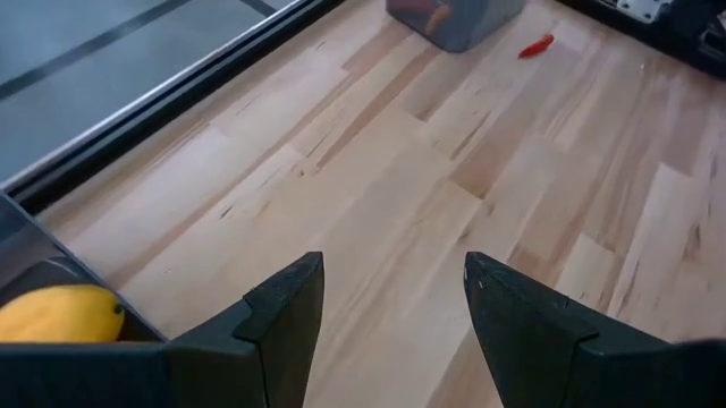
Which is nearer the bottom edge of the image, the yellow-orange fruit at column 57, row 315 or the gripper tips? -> The yellow-orange fruit at column 57, row 315.
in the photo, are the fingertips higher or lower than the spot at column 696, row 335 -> Higher.
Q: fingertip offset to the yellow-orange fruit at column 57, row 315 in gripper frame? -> 186 millimeters to the left / 74 millimeters down / 76 millimeters forward.
